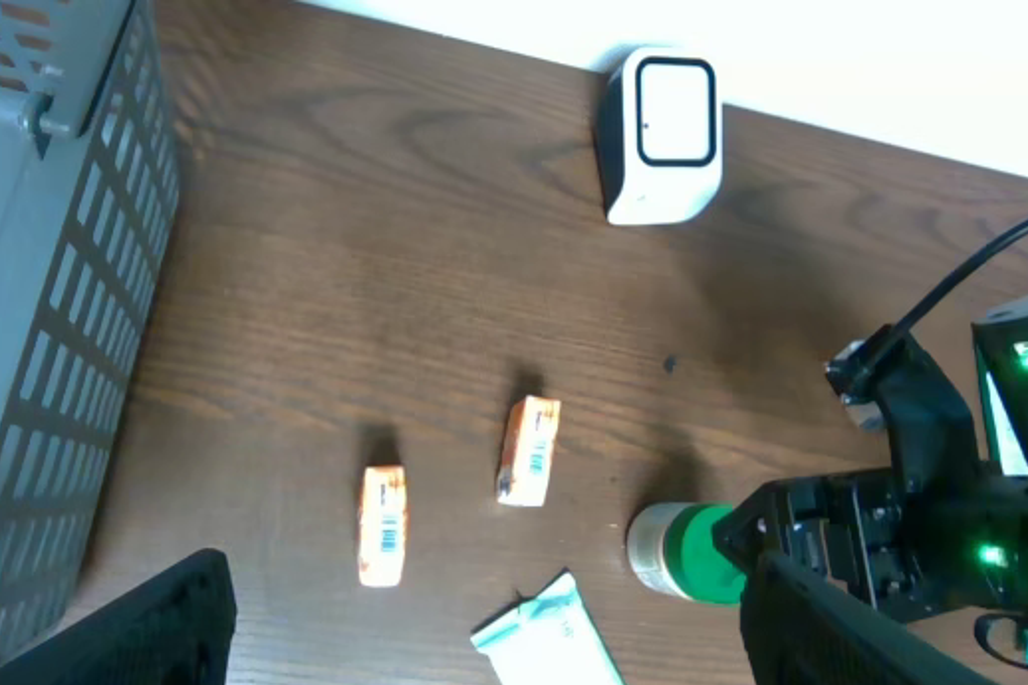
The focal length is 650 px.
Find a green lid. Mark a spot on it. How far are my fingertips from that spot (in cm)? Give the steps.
Where the fingertips would meet: pixel (475, 586), depth ≈ 9.5 cm
Green lid: pixel (705, 574), depth ≈ 42.1 cm
Ahead = object depth - fingertip depth = 42.1 - 9.5 = 32.6 cm
Right of the fingertips ≈ 14.7 cm
Down from the fingertips ≈ 10.9 cm
Straight-line distance = √(ahead² + right² + down²) = √(32.6² + 14.7² + 10.9²) = 37.4 cm
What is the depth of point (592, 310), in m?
0.541
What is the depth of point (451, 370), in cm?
50.0
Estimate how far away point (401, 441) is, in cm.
48.0
